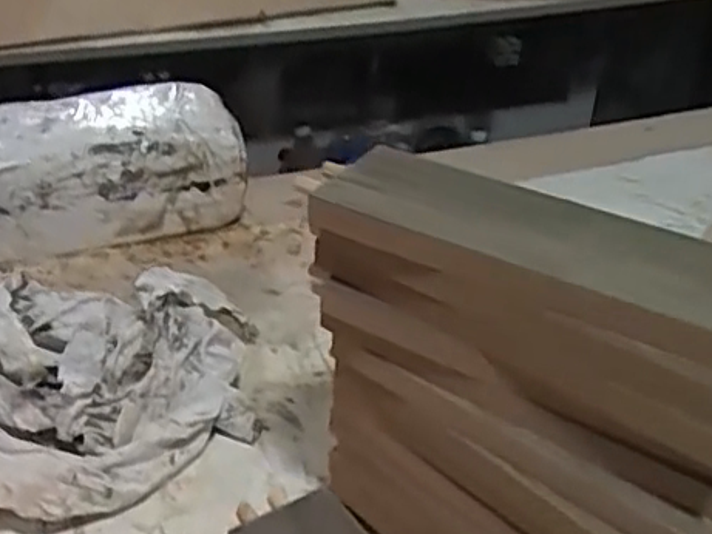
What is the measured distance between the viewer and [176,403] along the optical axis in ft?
1.76

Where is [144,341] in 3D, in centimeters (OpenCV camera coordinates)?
(-13.4, 4.7, 54.3)

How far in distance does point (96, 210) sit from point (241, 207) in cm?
14.4

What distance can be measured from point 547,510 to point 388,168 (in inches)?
6.57

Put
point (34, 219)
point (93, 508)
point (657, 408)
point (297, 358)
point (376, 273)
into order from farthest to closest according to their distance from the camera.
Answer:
point (34, 219), point (297, 358), point (93, 508), point (376, 273), point (657, 408)

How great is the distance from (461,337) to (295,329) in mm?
311

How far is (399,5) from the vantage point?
1.78m

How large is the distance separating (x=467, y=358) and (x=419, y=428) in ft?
0.19

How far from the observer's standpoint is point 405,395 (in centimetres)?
42.3

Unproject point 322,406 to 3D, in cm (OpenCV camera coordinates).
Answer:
(-2.3, 9.5, 59.2)

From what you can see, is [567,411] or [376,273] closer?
[567,411]

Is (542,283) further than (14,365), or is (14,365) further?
(14,365)

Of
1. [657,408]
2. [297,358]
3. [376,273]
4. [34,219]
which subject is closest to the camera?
[657,408]

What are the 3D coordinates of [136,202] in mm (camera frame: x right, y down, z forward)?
(-196, -57, 768)

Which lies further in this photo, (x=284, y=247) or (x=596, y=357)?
(x=284, y=247)

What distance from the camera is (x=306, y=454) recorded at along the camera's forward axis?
56.6cm

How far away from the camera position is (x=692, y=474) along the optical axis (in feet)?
1.12

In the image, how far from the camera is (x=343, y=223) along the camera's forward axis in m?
0.39

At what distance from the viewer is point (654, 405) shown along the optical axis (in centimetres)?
33.5

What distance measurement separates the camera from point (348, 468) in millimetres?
494

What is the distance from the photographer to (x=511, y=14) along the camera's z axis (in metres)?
1.52

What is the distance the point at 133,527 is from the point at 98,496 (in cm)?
2.8

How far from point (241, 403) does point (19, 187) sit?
0.30 metres
